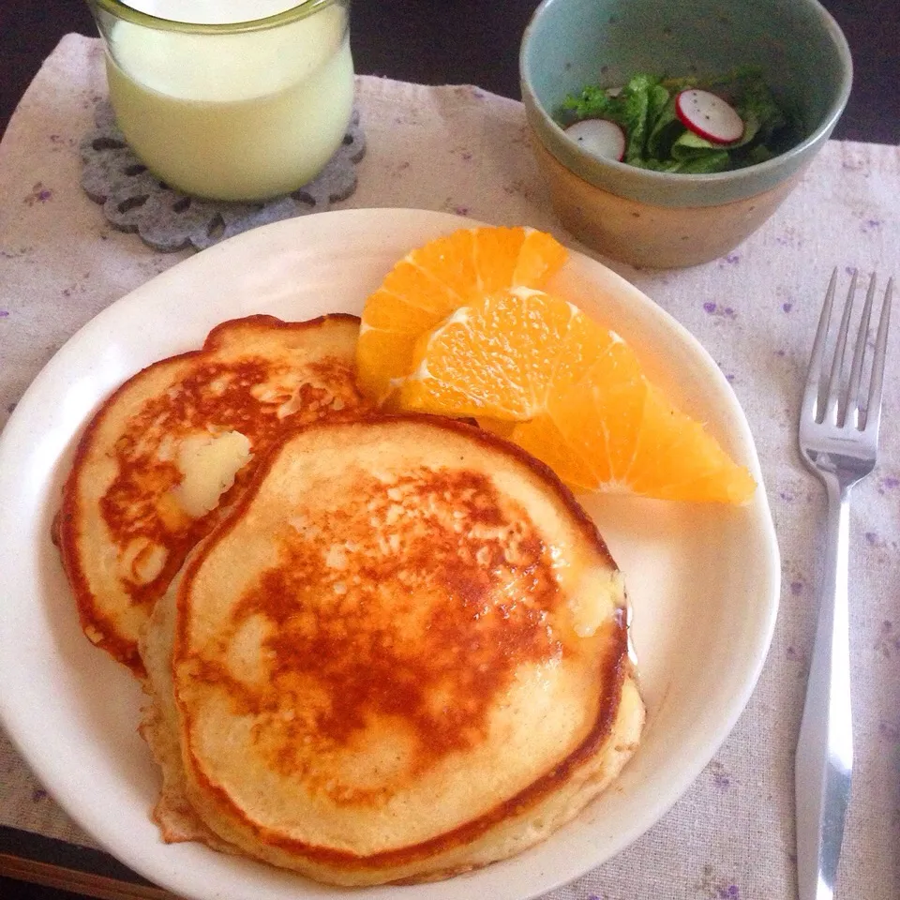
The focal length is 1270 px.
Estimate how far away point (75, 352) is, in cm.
37.6
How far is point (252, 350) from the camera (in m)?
0.385
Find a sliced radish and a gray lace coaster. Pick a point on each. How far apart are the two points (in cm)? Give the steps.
Sliced radish: at (709, 116), depth ≈ 41.3 cm
Gray lace coaster: at (187, 212), depth ≈ 43.2 cm
Difference across the image ≈ 17.6 cm
Depth difference = 43.2 - 41.3 = 1.9 cm
Straight-line distance = √(difference across the image² + depth difference²) = √(17.6² + 1.9²) = 17.7 cm
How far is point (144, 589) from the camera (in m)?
0.346
